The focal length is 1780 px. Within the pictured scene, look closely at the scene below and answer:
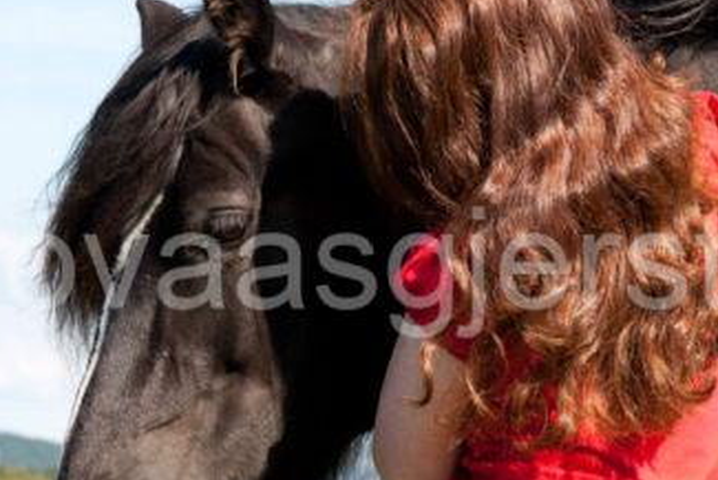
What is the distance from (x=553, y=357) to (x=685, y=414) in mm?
250

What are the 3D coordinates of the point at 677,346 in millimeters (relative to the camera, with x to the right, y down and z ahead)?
(465, 155, 2599)

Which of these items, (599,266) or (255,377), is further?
(255,377)

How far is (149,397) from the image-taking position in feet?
10.6

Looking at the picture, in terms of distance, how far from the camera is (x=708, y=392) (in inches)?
105

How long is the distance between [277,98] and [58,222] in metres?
0.50

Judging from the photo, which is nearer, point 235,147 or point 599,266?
point 599,266

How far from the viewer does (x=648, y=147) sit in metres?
2.63

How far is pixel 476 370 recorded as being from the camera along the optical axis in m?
2.58

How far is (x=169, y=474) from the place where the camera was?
3.21 meters

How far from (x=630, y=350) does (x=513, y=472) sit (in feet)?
0.83

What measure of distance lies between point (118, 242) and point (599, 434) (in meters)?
1.15

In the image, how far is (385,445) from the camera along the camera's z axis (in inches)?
107

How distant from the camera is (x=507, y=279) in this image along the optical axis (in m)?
2.53

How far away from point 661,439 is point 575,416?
0.18m

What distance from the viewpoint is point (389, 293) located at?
3419 millimetres

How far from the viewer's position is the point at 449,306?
8.48ft

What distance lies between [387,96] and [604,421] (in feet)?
1.91

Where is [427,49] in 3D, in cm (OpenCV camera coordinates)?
(10, -28, 262)

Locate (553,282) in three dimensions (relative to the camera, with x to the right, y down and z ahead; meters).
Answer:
(0.28, 0.06, 2.53)
